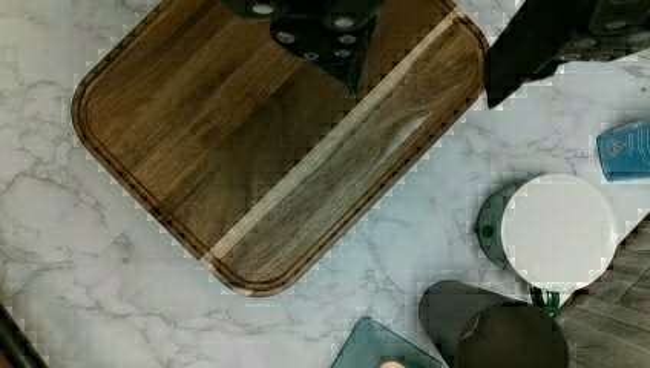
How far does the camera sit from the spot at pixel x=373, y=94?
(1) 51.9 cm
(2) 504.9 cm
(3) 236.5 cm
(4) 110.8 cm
1
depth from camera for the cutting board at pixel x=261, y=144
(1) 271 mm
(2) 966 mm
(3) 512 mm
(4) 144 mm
3
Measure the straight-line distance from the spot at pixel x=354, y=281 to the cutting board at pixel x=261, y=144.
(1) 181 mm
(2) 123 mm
1
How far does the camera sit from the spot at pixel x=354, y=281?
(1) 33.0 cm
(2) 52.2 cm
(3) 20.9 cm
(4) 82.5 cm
2
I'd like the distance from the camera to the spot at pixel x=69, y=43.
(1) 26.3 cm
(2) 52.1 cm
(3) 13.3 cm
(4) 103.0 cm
2
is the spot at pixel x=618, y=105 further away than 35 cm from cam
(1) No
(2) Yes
2
